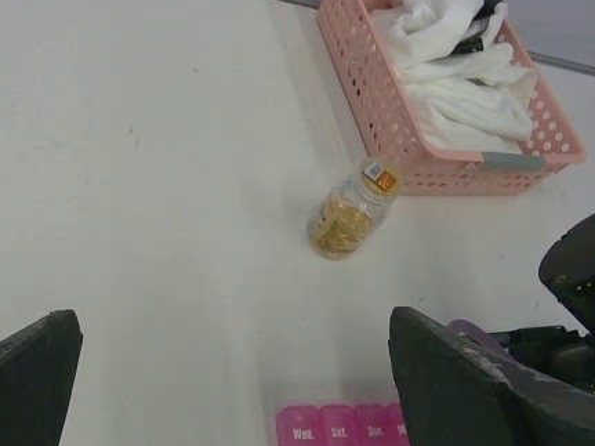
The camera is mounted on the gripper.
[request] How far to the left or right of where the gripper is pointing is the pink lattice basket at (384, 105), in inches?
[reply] I'd say 5.8 in right.
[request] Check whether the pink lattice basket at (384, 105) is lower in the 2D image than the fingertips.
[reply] No.
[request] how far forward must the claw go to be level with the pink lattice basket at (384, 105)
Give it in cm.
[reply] Close to 37.0 cm.
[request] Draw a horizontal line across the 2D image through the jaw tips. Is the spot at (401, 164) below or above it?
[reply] In the 2D image, the spot at (401, 164) is above the jaw tips.
